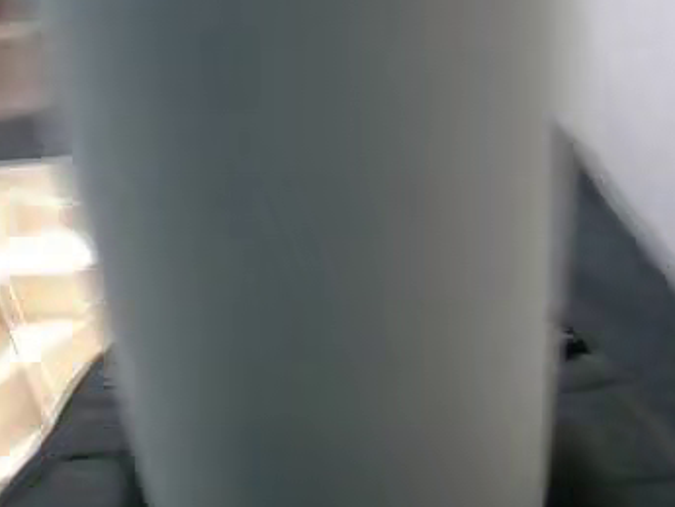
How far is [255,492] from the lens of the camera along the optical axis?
55 mm

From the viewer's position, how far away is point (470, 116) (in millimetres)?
50

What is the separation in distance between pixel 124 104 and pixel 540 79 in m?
0.027

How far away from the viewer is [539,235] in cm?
5.8

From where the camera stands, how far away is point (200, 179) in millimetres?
51

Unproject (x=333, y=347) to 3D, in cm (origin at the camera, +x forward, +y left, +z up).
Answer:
(5.5, 0.0, -0.7)

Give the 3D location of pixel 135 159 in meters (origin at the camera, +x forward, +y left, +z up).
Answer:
(0.052, 0.013, 0.006)

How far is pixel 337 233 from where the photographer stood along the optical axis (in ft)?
0.170

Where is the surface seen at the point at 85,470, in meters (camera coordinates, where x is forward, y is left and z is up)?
(0.066, 0.022, -0.019)

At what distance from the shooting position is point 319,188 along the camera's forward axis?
5.0cm

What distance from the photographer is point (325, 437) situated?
0.056m

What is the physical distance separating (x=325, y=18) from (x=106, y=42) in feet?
0.046

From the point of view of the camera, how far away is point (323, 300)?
54mm

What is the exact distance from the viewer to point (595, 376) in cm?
7.6

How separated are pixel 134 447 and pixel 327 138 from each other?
31 mm
